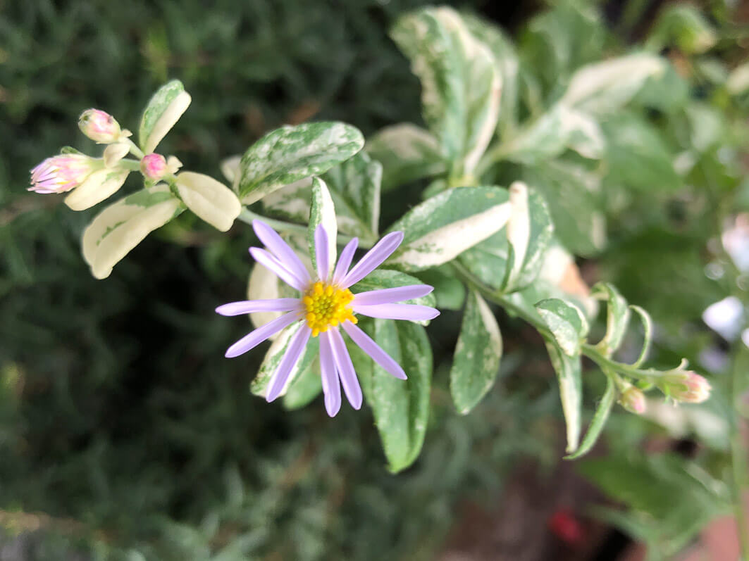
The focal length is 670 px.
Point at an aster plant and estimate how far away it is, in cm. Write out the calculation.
Position in the image: (418, 248)
Endpoints: (36, 186), (707, 384)
Size in pixels = √((707 - 36)² + (384 - 186)²) = 700 px
Physical size ≈ 11.1 cm
Distance = focal length × physical size / size in pixels = 670 × 11.1 / 700 = 10.6 cm
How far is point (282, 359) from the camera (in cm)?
9.1
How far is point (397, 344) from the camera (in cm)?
10.8
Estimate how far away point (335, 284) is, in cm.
9.2
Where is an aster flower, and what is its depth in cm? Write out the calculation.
Position in the image: (326, 311)
Endpoints: (218, 307), (435, 317)
Size in pixels = √((435 - 218)² + (317 - 307)²) = 217 px
Physical size ≈ 2.9 cm
Distance = focal length × physical size / size in pixels = 670 × 2.9 / 217 = 9.0 cm
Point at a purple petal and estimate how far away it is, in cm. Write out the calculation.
Position in the image: (399, 311)
Endpoints: (353, 309), (439, 313)
Size in pixels = √((439 - 353)² + (313 - 309)²) = 86 px
Physical size ≈ 1.1 cm
Distance = focal length × physical size / size in pixels = 670 × 1.1 / 86 = 8.6 cm
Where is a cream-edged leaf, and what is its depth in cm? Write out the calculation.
Position in the image: (127, 227)
Endpoints: (85, 260), (170, 192)
Size in pixels = √((170 - 85)² + (260 - 192)²) = 109 px
Physical size ≈ 1.5 cm
Distance = focal length × physical size / size in pixels = 670 × 1.5 / 109 = 9.2 cm
